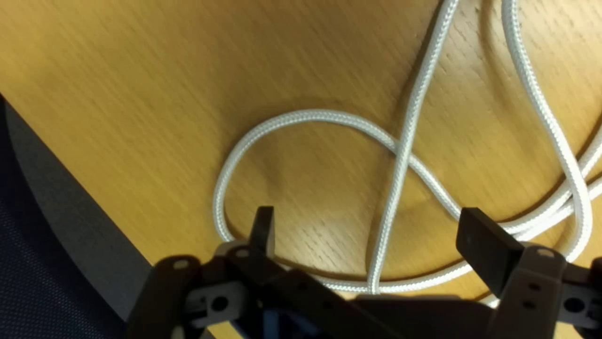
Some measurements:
From the viewpoint of this shot, is the spot at pixel (181,21) under 10 centimetres away?
Answer:
no
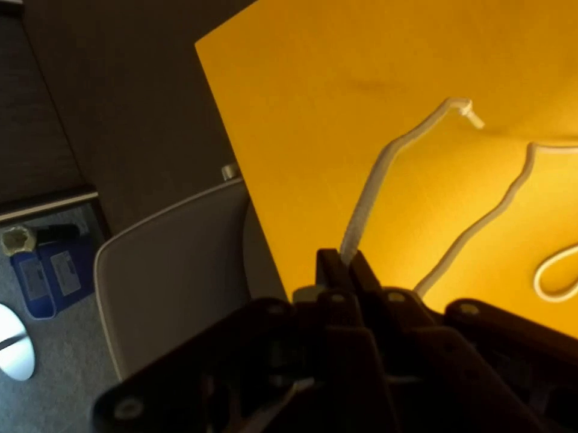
From the viewpoint of this shot, is the spot at pixel (34,202) under 300 centimetres away?
Answer:
yes
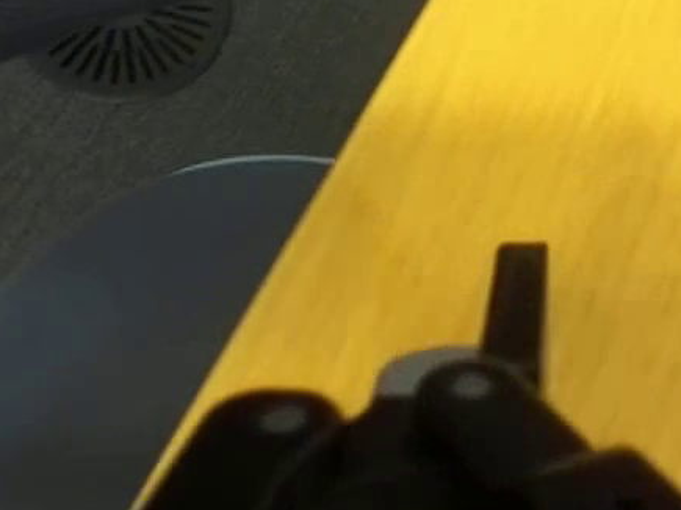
From the viewpoint of this shot, is the spot at pixel (407,482) under 6 centimetres away?
Answer:
no
